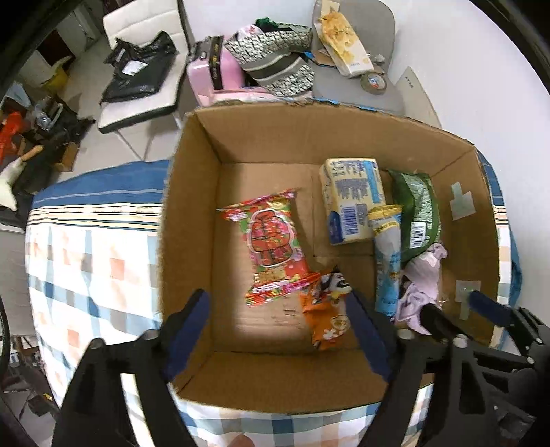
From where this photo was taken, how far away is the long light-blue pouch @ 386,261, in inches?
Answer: 8
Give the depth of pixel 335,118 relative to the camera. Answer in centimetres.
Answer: 18
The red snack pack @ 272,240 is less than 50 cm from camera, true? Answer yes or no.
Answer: yes
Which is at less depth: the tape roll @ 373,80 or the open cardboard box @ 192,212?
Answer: open cardboard box
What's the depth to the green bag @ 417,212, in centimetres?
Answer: 20
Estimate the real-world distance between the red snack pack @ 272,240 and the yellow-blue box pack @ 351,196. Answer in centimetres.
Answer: 10
